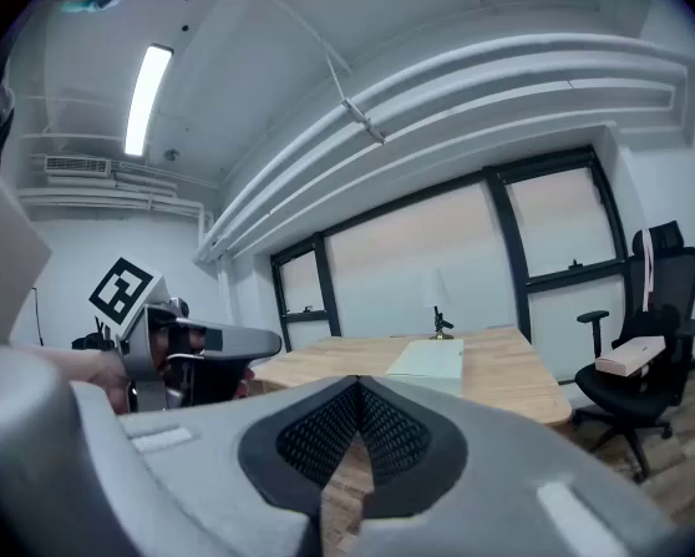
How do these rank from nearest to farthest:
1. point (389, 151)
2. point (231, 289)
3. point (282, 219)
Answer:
point (389, 151)
point (282, 219)
point (231, 289)

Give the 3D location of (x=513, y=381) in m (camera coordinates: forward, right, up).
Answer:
(0.367, 0.456, -0.286)

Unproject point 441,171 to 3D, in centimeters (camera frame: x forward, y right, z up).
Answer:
(108.6, 61.6, 72.7)

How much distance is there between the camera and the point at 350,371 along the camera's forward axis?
0.762m

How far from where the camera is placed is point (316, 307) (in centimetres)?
216.5

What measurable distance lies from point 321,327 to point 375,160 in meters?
1.712

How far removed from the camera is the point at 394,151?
1137 millimetres

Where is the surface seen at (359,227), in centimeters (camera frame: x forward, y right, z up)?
(174.9, 10.8, 48.2)

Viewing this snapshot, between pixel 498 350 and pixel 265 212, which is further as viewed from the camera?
pixel 265 212

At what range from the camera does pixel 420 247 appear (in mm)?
1411

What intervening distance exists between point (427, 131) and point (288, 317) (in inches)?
94.56

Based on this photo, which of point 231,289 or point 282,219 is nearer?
point 282,219

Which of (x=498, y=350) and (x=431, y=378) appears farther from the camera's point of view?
(x=498, y=350)

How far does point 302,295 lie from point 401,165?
178.0 cm

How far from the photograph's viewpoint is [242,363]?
165 mm

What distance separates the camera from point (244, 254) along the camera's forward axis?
249.8 cm

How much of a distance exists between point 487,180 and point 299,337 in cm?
252.9

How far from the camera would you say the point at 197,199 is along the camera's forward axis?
2.556 meters

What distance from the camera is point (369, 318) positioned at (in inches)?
67.72

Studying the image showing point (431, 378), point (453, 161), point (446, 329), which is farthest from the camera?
point (446, 329)

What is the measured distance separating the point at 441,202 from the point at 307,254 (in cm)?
152.3

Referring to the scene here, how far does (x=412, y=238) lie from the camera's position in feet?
4.745

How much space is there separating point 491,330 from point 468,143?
1.095 meters
